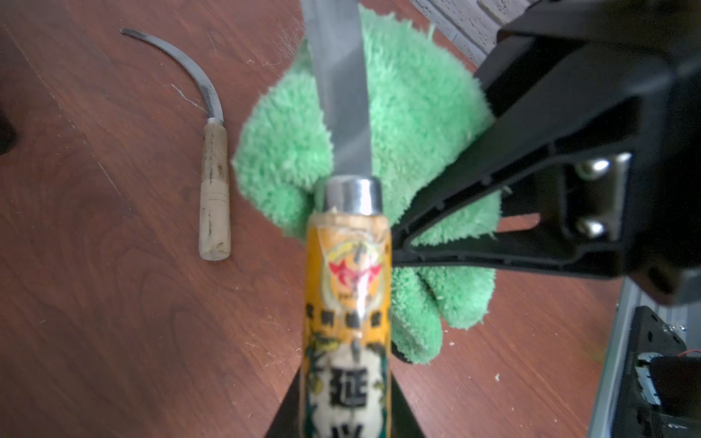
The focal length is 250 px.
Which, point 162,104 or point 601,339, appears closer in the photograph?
point 162,104

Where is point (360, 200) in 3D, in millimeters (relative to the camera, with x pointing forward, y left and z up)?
(55, -3, 5)

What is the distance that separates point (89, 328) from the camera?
0.174 metres

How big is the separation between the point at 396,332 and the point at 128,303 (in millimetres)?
202

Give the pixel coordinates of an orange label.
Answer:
[348,315]

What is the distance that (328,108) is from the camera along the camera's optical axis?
0.061 m

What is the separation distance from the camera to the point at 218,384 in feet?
0.598

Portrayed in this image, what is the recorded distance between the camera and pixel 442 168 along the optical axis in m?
0.076

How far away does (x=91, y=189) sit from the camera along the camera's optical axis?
0.208 m

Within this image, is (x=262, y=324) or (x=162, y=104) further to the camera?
(x=162, y=104)

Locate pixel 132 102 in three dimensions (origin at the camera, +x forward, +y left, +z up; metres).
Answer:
(0.248, 0.214, 0.117)

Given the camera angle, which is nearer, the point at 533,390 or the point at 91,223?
the point at 91,223

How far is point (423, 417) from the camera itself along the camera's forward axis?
0.214 metres

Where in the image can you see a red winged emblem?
[352, 275]

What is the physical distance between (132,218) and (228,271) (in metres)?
0.090

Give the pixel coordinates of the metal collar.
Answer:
[354, 195]

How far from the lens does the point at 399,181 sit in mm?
74

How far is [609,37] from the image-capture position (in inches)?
2.45

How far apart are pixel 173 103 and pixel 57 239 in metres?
0.154

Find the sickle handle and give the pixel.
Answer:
(349, 222)
